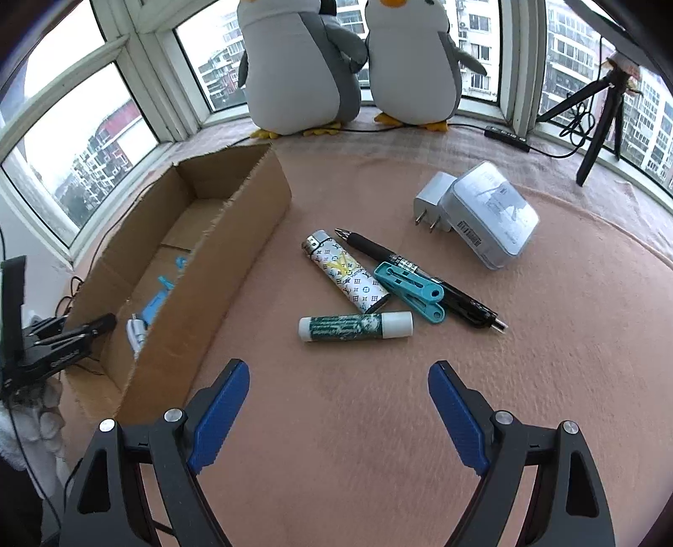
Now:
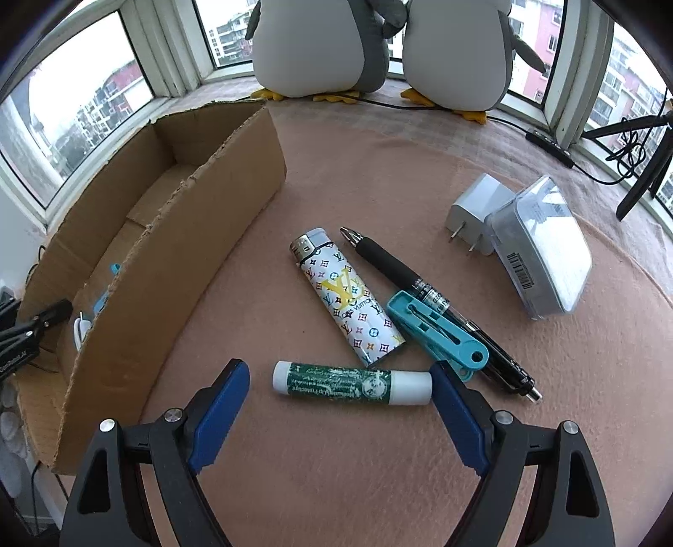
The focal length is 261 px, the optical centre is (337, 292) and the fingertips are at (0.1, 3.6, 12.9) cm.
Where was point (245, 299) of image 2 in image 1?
[274, 284]
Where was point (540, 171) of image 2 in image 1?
[496, 160]
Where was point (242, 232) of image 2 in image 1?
[265, 240]
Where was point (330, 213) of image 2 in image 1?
[330, 219]
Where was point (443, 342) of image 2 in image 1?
[411, 288]
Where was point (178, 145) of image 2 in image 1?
[199, 182]
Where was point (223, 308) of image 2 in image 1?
[258, 293]
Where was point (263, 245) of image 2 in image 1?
[282, 247]
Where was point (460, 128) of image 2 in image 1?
[425, 140]
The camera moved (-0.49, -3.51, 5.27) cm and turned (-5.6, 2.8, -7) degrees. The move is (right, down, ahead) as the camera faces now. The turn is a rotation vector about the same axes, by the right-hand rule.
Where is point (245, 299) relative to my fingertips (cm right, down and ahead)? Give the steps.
Same point in image 1: (274, 284)
Lens distortion: small
Corrected for the turn = (274, 284) rotated by (5.6, -2.8, 7) degrees = (263, 249)
Shift in y = 249 − 299 = -50 px
Pixels from centre = 249 − 292 = -43 px
Depth = (focal length × move down − pixels from centre × move ahead) / shift = (261 × (-3.51) − (-43) × 5.27) / (-50) = (-916.11 − (-226.61)) / (-50) = -689.5 / (-50) = 13.8 cm
Right of the camera ≈ -5.1 cm
Down from the camera ≈ 0.4 cm
From the fingertips = (right, down, depth) − fingertips = (-5.1, 0.4, 13.8) − (0.1, 3.6, 12.9) = (-5.2, -3.2, 0.9) cm
Would closing now pinch that exact spot? no
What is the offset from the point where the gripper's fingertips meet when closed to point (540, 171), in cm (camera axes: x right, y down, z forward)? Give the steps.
Same point in image 1: (496, 160)
Lens distortion: too large to triangulate
Estimated depth ≈ 17.9 cm
Right of the camera ≈ 20.2 cm
Down from the camera ≈ -12.1 cm
From the fingertips = (right, down, depth) − fingertips = (20.2, -12.1, 17.9) − (0.1, 3.6, 12.9) = (20.1, -15.7, 5.0) cm
Would closing now pinch that exact spot? no
